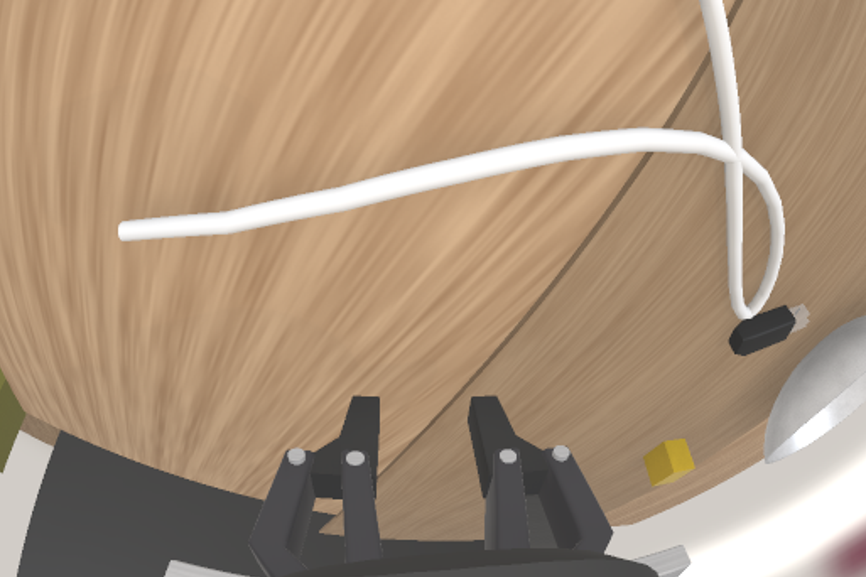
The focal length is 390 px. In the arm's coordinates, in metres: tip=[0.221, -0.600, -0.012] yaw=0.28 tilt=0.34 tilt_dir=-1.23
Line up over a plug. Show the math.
Plug: at (767, 329)
Spot straight below the gripper: (420, 344)
Error right in the image ≈ 0.162 m
Error up in the image ≈ 0.016 m
Image right, in the arm's axes = (cos(yaw), sin(yaw)) = (cos(0.28), sin(0.28)) = (0.961, 0.276)
Image up, in the arm's axes = (-sin(yaw), cos(yaw)) = (-0.276, 0.961)
Move = error right × image right + error up × image up = 0.162 × (0.961, 0.276) + 0.016 × (-0.276, 0.961) = (0.151, 0.060) m
Target = tip + move = (0.221, -0.600) + (0.151, 0.060) = (0.372, -0.540) m
Length of the move = √(0.151² + 0.060²) = 0.162 m
Lined up before moving (within 0.02 m)? 0.162 ≥ 0.02, so no
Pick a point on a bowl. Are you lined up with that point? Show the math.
Bowl: at (816, 375)
Spot straight below the gripper: (420, 344)
Error right in the image ≈ 0.246 m
Error up in the image ≈ -0.014 m
Image right, in the arm's axes = (cos(yaw), sin(yaw)) = (cos(0.28), sin(0.28)) = (0.961, 0.276)
Image up, in the arm's axes = (-sin(yaw), cos(yaw)) = (-0.276, 0.961)
Move = error right × image right + error up × image up = 0.246 × (0.961, 0.276) + (-0.014) × (-0.276, 0.961) = (0.240, 0.054) m
Target = tip + move = (0.221, -0.600) + (0.240, 0.054) = (0.461, -0.546) m
Length of the move = √(0.240² + 0.054²) = 0.246 m
Lined up (within 0.02 m)? 0.246 ≥ 0.02, so no
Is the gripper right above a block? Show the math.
Block: at (669, 461)
Spot straight below the gripper: (420, 344)
Error right in the image ≈ 0.188 m
Error up in the image ≈ -0.122 m
Image right, in the arm's axes = (cos(yaw), sin(yaw)) = (cos(0.28), sin(0.28)) = (0.961, 0.276)
Image up, in the arm's axes = (-sin(yaw), cos(yaw)) = (-0.276, 0.961)
Move = error right × image right + error up × image up = 0.188 × (0.961, 0.276) + (-0.122) × (-0.276, 0.961) = (0.214, -0.065) m
Target = tip + move = (0.221, -0.600) + (0.214, -0.065) = (0.435, -0.665) m
Length of the move = √(0.214² + (-0.065)²) = 0.224 m
Lined up (within 0.02 m)? 0.224 ≥ 0.02, so no
